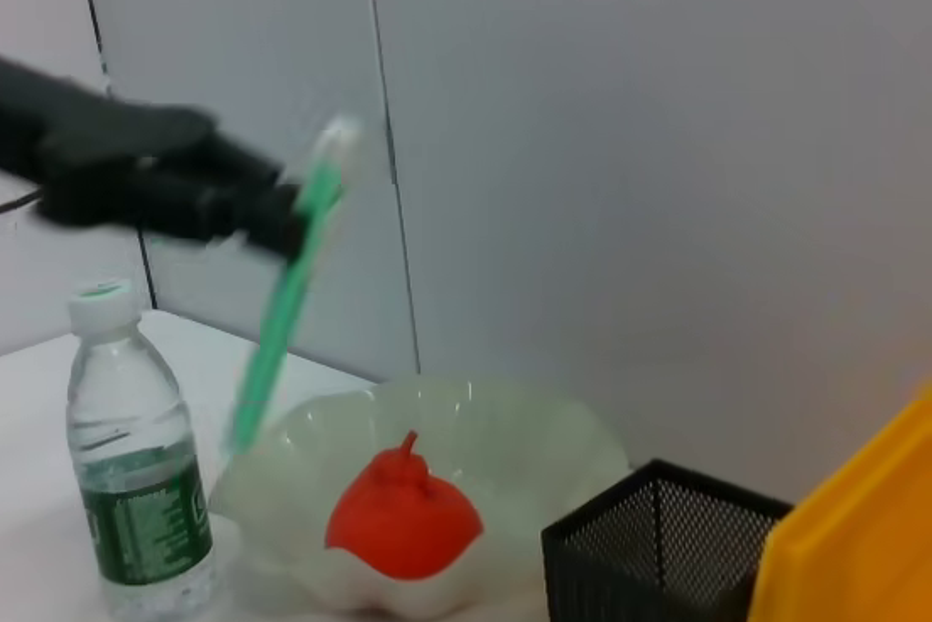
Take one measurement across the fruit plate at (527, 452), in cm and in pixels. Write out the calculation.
Physical span ≈ 20.4 cm
Opposite edges: (242, 535), (625, 456)
Apparent span = √((625 − 242)² + (535 − 456)²) = 391 px
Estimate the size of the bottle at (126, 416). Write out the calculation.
Physical span ≈ 17.7 cm
Opposite edges: (100, 285), (167, 621)
Apparent span = √((167 − 100)² + (621 − 285)²) = 343 px
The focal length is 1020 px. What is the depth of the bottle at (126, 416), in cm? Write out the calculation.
Depth = focal length × physical span ÷ apparent span = 1020 × 17.7 ÷ 343 = 52.6 cm
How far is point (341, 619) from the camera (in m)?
0.520
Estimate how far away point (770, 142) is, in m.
0.496
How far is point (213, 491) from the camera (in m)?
0.552
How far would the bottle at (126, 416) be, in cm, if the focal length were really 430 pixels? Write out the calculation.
Depth = focal length × physical span ÷ apparent span = 430 × 17.7 ÷ 343 = 22.2 cm
